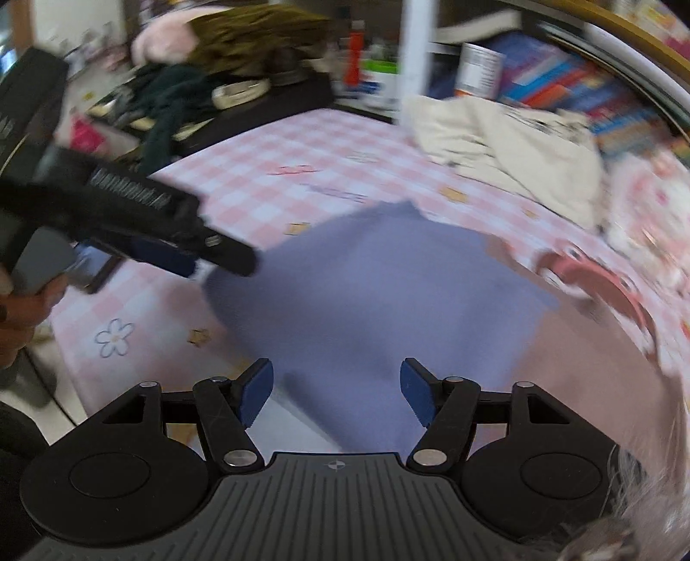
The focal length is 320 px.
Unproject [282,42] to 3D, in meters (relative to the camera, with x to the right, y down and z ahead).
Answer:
(-0.092, -0.444, 0.457)

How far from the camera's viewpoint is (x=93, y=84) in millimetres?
1387

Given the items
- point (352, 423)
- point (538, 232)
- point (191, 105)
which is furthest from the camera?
point (191, 105)

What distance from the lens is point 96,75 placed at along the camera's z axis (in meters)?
1.364

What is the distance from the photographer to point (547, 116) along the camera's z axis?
0.372m

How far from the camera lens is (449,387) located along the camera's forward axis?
0.090 meters

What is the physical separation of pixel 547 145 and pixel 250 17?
1.862 feet

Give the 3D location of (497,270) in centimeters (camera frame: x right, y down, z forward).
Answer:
(14.2, -1.4, 25.3)

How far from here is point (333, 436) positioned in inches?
6.63

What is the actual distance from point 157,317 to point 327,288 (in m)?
0.136

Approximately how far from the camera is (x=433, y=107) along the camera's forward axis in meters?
0.441

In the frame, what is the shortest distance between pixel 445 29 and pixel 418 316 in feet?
1.596

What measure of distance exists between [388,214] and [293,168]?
0.514 feet

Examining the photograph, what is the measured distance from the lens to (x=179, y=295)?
24.0cm

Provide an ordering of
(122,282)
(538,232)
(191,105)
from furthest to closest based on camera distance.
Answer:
(191,105) > (538,232) > (122,282)

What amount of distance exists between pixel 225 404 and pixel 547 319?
9.96 inches

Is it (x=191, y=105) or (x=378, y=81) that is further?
(x=378, y=81)

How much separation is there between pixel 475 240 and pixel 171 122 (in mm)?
506

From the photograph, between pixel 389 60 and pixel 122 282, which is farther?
pixel 389 60

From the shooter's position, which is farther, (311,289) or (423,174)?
(423,174)

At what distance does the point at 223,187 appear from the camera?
1.161 feet

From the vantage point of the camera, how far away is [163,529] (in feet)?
0.113

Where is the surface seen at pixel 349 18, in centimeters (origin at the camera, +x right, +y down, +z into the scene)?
(4.3, -74.4, 66.1)
